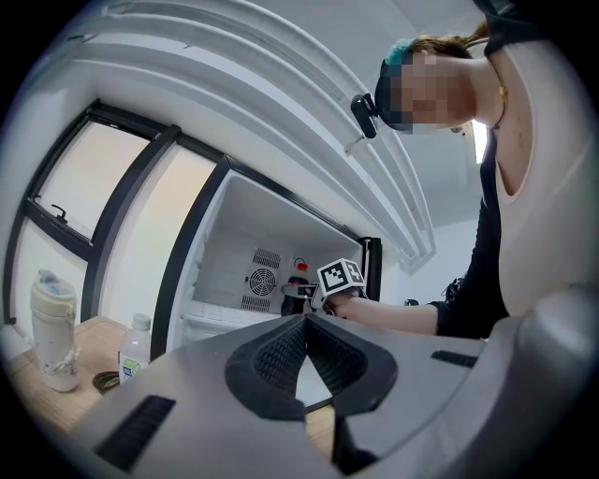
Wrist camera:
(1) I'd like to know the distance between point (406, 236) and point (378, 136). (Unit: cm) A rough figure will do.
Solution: Close to 161 cm.
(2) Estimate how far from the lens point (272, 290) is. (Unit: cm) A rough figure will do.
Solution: 42 cm or so.
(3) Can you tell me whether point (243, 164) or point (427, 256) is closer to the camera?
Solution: Going with point (243, 164).
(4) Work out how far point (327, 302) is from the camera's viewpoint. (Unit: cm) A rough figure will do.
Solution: Depth: 30 cm.
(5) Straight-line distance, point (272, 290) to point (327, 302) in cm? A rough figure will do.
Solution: approx 19 cm
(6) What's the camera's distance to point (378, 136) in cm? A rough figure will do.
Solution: 69 cm.
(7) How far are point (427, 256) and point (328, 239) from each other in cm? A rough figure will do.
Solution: They're about 284 cm apart.
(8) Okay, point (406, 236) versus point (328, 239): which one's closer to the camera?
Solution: Pretty sure it's point (328, 239).
